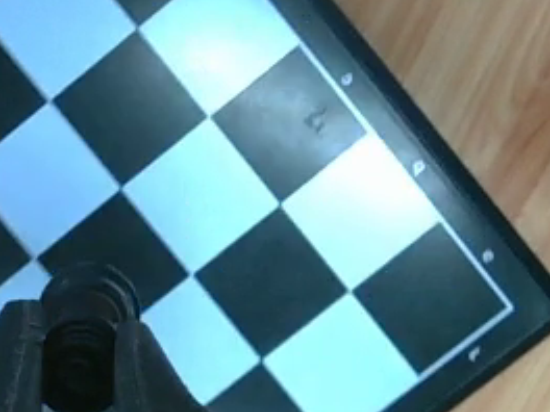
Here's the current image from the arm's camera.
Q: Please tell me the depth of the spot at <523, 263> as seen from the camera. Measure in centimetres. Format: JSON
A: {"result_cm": 27.1}
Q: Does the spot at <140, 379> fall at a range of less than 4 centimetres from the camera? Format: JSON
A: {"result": false}
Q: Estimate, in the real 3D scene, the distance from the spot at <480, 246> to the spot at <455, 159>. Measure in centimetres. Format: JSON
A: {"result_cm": 2.5}
